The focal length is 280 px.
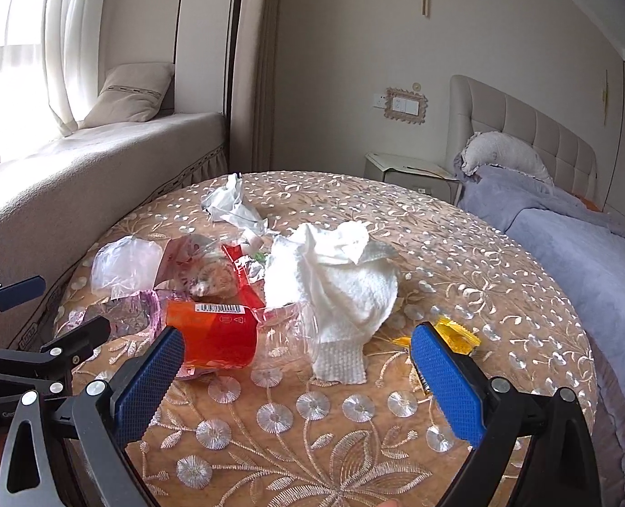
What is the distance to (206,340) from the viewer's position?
0.15 meters

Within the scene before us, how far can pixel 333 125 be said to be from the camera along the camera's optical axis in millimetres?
1506

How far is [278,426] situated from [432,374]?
0.12 m

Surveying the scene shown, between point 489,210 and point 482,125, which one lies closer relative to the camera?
point 489,210

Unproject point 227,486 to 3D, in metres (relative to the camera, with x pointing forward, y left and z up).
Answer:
(0.121, 0.050, -0.145)

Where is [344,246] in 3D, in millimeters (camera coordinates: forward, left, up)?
(234, -27, 6)

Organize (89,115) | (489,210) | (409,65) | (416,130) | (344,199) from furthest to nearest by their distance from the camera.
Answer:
1. (416,130)
2. (409,65)
3. (489,210)
4. (89,115)
5. (344,199)

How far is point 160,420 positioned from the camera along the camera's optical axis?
0.15 m

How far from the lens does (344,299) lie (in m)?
0.23

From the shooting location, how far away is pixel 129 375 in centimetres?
7.0

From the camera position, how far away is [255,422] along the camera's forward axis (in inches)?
6.52

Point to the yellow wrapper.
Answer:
(457, 335)

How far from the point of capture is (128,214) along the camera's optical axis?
1.400 ft

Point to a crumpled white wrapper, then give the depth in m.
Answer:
[230, 208], 0.395 m

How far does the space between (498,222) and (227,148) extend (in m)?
1.25

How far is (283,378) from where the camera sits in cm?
20.1

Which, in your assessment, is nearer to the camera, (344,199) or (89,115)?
(344,199)

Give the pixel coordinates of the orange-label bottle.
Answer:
(217,335)

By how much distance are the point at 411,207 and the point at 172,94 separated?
113.3cm

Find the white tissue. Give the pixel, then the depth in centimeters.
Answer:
[335,289], 23.2 centimeters

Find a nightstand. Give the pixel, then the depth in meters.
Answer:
(407, 176), 1.319 meters

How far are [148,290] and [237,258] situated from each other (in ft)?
0.29
